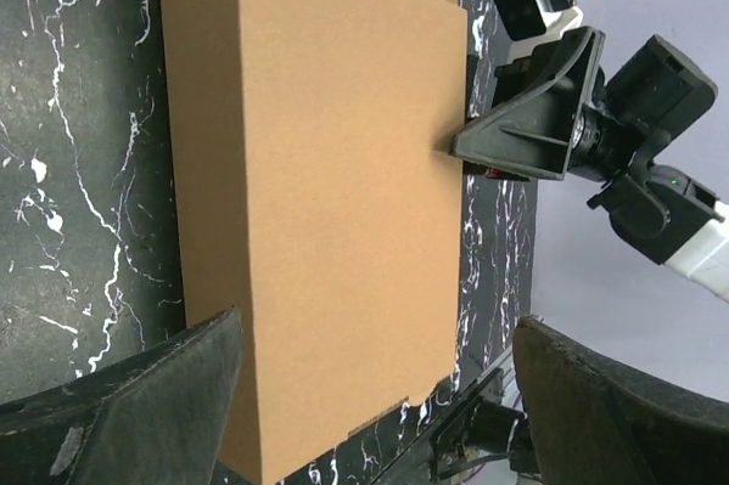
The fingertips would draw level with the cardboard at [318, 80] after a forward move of 0.130 m.
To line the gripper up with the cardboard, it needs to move 0.029 m to the left.
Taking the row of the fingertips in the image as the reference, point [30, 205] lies above it.
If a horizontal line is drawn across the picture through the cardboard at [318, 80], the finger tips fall below it.
